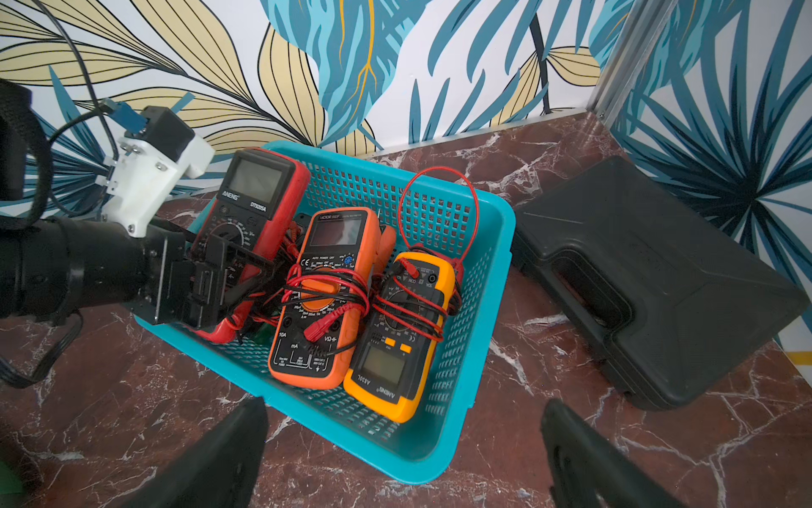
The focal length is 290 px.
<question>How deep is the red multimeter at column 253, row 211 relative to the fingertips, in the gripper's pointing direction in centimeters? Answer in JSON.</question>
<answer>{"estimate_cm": 21.9}</answer>
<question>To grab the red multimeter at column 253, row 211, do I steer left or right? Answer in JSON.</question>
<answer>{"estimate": "left"}</answer>
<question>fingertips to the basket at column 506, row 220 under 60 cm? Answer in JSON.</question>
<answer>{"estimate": true}</answer>
